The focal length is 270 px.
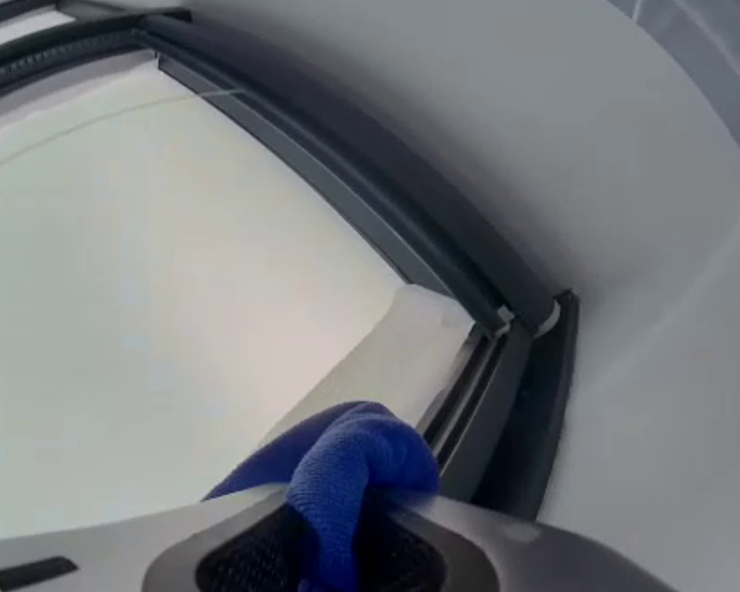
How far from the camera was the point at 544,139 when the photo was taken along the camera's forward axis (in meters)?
0.27

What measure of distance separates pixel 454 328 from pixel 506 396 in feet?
0.31

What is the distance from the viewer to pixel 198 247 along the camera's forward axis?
0.729 feet

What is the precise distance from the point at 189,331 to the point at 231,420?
7.7cm

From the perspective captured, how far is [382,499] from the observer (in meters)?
0.07

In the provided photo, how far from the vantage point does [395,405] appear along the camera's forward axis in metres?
0.21

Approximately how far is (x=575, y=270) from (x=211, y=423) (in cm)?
41.5

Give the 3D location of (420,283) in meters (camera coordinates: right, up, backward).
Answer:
(0.056, 0.015, -0.308)

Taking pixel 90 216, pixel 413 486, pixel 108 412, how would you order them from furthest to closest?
pixel 90 216
pixel 108 412
pixel 413 486

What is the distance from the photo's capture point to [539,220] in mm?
314

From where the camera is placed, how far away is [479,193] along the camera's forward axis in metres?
0.34

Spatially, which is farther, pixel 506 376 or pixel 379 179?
pixel 379 179

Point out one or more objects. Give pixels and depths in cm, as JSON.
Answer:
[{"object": "cloth", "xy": [353, 472], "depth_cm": 7.7}]

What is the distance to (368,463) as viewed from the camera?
8.2 cm

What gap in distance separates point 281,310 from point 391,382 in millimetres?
115

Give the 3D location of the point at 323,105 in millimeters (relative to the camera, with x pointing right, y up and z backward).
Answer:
(-44, 209, -273)

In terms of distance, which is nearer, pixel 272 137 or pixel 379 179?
pixel 379 179

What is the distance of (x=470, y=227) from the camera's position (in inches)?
10.30
